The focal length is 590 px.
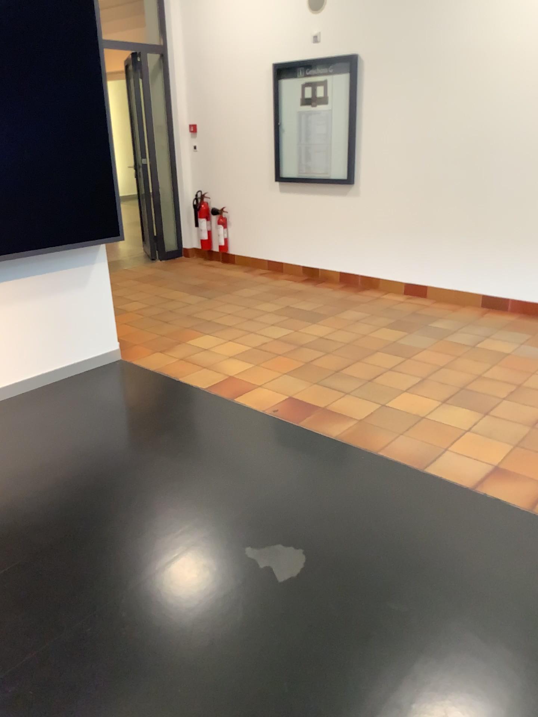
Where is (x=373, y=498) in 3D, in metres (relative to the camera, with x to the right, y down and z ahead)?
(0.45, 0.64, 2.56)

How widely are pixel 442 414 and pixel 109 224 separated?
2304 mm

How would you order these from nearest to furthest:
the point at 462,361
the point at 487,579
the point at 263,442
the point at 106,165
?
the point at 487,579 → the point at 263,442 → the point at 106,165 → the point at 462,361

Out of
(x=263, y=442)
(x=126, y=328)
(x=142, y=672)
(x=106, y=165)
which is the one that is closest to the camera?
(x=142, y=672)

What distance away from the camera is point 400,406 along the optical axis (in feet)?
11.1

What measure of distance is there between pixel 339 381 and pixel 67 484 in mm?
1773

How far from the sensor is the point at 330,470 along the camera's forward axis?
278 centimetres

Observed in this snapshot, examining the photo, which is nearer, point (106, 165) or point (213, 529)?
point (213, 529)

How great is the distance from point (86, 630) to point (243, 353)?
252 centimetres

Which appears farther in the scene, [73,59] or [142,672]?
[73,59]

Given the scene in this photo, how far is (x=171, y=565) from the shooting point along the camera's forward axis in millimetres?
2188

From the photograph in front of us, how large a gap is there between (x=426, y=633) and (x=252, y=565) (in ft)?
2.12

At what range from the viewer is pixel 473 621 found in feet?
6.25

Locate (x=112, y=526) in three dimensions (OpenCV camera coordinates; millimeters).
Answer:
(-633, 716, 2406)

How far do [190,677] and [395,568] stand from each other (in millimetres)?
819

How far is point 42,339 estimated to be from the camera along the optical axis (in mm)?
3719

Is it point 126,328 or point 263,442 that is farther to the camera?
point 126,328

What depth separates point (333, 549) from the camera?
2.25m

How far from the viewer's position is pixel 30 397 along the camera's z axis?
3.60 m

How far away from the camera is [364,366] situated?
396 cm

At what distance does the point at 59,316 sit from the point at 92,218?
0.67m

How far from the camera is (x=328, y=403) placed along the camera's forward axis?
11.3 ft

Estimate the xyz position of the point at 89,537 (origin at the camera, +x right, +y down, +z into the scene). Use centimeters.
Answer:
(-70, 74, 234)
